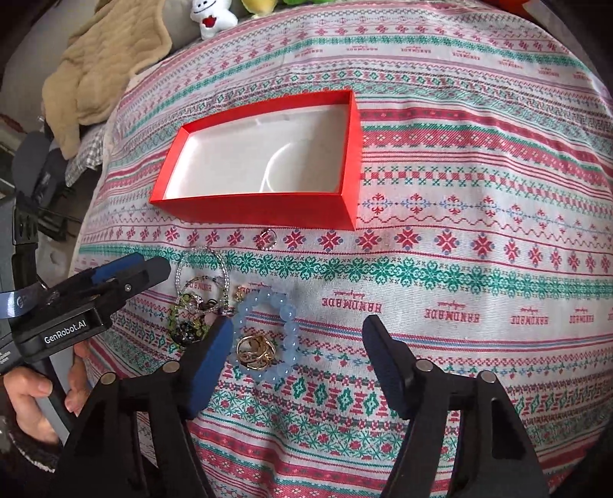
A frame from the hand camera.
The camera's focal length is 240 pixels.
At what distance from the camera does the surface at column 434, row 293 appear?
5.4 inches
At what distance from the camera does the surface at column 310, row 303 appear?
6.5 inches
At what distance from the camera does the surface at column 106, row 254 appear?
10.7 inches
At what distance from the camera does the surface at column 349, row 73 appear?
7.7 inches
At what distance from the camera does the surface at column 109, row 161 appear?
14.9 inches
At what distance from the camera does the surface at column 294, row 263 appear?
6.9 inches
